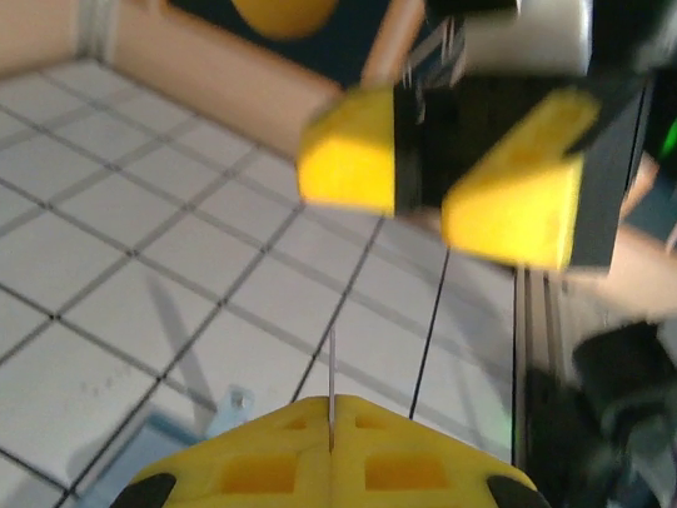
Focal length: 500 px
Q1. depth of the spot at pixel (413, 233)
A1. 684 mm.

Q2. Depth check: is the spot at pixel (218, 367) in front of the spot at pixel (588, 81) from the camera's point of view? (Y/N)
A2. N.

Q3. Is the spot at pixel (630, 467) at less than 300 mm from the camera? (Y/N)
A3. N.

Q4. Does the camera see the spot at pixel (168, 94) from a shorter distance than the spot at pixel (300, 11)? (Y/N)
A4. N.

